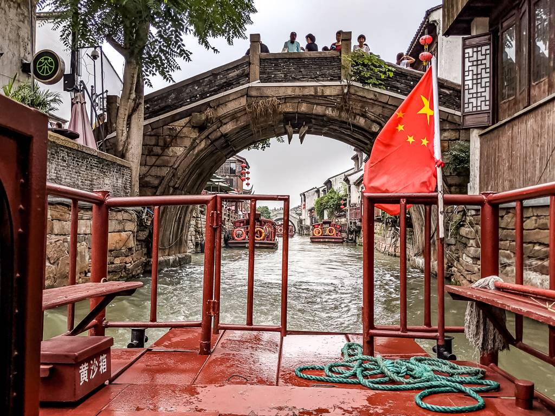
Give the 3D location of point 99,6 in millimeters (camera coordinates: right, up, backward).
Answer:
(-3798, 4320, -7879)

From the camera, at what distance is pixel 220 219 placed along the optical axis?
2525 millimetres

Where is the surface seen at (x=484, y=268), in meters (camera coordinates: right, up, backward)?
(1.34, -0.39, -2.37)

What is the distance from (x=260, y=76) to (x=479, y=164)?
630 cm

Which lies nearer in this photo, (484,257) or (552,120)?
(484,257)

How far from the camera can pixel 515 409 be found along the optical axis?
165cm

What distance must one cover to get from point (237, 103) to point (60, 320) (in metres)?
7.16

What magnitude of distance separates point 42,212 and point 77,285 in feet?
4.37

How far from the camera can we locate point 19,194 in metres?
1.02

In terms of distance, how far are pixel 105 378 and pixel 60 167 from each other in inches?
222

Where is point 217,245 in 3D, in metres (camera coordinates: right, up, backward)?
(-0.43, -0.26, -2.61)

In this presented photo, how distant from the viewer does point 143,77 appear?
30.4ft

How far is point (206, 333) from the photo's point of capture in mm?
2430

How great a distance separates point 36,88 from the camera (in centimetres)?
736

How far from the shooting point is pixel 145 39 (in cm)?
841

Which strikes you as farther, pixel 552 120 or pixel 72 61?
pixel 72 61

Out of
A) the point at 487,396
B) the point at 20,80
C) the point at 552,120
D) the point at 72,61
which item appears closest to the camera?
the point at 487,396

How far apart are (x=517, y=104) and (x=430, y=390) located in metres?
6.78

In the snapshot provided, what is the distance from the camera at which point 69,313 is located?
2340 millimetres

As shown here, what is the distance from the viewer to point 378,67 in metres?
10.5

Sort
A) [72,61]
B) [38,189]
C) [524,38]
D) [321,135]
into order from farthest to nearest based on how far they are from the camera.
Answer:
[321,135], [72,61], [524,38], [38,189]

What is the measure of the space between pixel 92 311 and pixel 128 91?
26.5ft

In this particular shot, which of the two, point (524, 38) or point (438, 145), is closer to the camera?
point (438, 145)
